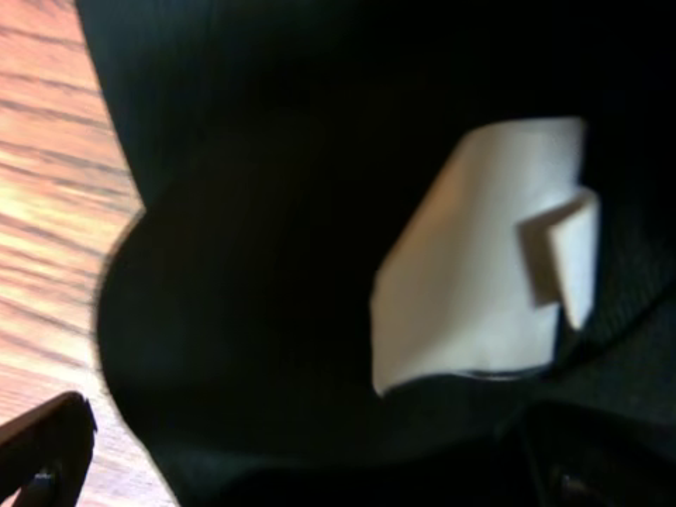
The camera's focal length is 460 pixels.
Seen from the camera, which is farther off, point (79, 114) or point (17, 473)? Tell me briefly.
I'd go with point (79, 114).
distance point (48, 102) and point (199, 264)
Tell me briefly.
Just about 5.0 cm.
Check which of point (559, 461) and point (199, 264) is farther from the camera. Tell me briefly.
Point (199, 264) sits farther back.
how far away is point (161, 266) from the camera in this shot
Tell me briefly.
I'd estimate 10.8 cm.
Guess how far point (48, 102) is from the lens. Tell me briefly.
Close to 9.8 cm.
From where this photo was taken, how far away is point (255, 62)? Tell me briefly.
Somewhere near 9.7 cm.
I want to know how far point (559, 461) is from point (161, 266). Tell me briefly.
roughly 9.3 cm
